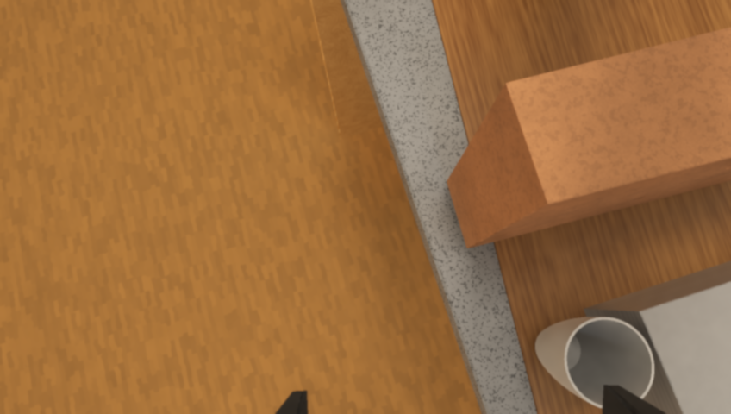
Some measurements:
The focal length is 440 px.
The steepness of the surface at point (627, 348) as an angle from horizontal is 86 degrees.
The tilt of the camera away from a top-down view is 12 degrees.
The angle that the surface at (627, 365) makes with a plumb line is 5 degrees.
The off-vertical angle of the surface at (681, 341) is 90 degrees.
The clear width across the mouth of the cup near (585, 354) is 4.3 centimeters.
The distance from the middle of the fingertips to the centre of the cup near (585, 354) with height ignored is 9.2 centimeters.
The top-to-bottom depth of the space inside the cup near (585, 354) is 6.4 centimeters.
